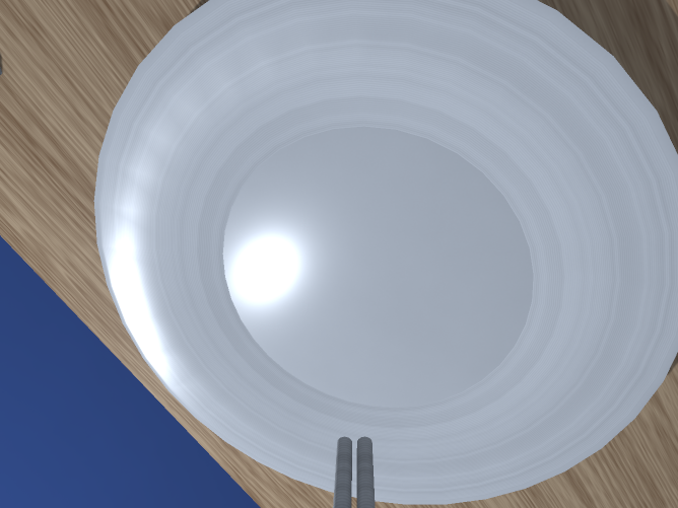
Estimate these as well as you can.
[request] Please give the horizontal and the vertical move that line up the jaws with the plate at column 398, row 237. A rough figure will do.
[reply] Right 19 mm, up 12 mm.
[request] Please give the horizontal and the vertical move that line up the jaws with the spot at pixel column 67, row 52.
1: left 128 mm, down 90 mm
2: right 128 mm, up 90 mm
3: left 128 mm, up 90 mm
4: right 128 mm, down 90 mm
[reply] 3
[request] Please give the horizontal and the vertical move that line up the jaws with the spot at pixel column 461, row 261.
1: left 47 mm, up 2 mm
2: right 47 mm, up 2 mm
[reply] 2
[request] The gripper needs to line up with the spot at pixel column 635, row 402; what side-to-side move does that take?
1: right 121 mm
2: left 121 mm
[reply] 1
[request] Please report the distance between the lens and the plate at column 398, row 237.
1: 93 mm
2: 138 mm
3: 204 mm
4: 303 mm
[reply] 3
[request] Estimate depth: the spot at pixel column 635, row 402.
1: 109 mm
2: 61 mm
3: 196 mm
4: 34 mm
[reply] 3
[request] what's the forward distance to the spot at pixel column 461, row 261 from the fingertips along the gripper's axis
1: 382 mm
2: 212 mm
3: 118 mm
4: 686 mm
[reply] 3
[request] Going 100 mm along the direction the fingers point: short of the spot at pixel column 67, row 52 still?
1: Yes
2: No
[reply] 1
